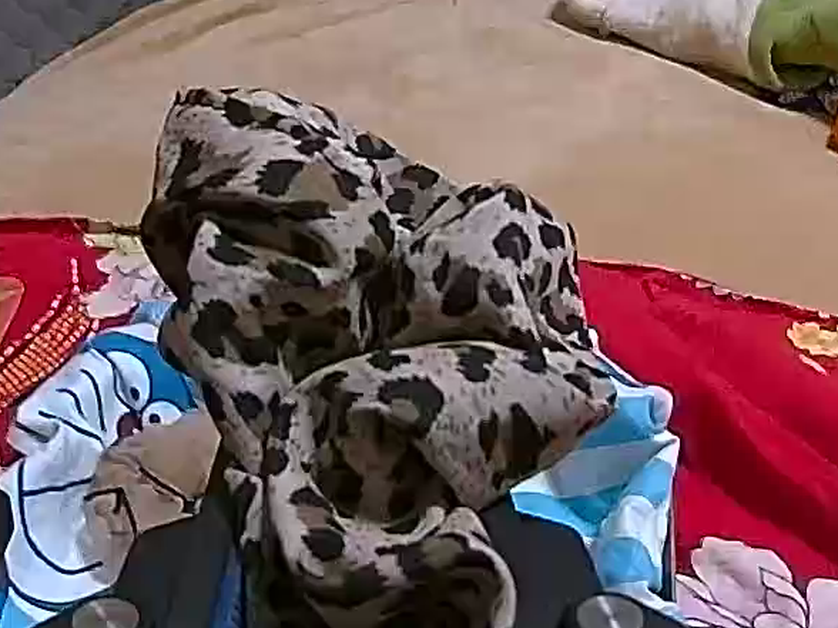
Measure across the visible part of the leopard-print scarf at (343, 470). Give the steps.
Real size ≈ 4.3 cm
Edge pixels: (212, 490), (584, 436)
Size in the image = √((584 − 212)² + (490 − 436)²) = 376 px
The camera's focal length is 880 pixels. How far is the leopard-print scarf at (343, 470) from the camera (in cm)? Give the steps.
Depth = focal length × real size / size in the image = 880 × 4.3 / 376 = 10.1 cm
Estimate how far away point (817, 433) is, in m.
0.38
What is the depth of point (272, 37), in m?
1.06
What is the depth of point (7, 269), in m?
0.61
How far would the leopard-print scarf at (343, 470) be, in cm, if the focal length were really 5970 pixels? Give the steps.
Depth = focal length × real size / size in the image = 5970 × 4.3 / 376 = 68.3 cm
